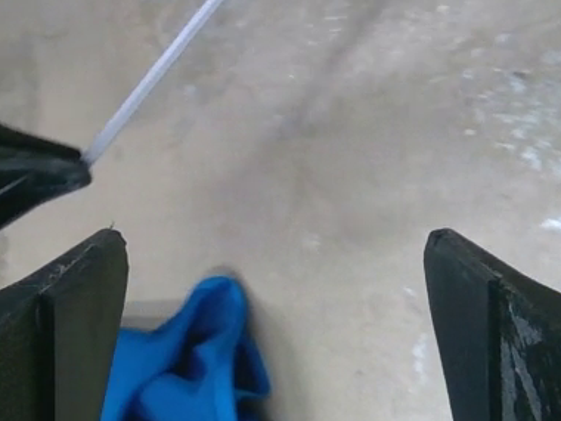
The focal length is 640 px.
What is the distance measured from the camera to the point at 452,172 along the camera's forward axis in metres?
0.28

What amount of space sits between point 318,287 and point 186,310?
0.266ft

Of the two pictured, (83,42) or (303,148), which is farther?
(83,42)

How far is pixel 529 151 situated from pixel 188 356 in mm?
219

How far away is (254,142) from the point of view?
1.144ft

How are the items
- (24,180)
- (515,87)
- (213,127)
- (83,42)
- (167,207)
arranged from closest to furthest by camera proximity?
(515,87)
(24,180)
(213,127)
(167,207)
(83,42)

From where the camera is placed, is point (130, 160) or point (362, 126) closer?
point (362, 126)

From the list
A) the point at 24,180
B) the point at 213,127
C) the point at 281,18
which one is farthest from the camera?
the point at 213,127

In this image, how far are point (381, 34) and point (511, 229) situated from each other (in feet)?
0.34

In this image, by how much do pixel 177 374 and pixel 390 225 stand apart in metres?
0.15

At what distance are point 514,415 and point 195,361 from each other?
0.28m

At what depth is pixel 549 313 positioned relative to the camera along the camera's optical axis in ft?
0.30

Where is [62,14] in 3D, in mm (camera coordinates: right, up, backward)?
(-155, 140, -449)

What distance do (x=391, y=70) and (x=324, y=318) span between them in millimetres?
130

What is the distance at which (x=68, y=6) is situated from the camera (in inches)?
17.53

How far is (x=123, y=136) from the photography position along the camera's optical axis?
1.383 feet

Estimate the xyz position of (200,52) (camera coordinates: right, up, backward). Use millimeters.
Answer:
(-47, 92, -367)

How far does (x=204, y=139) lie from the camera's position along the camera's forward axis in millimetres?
373

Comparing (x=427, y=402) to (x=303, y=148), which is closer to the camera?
(x=427, y=402)

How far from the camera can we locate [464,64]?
0.884ft

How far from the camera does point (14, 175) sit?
11.40 inches

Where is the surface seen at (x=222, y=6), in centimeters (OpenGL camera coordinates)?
(-3.3, 11.4, -35.3)

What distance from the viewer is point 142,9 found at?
395mm
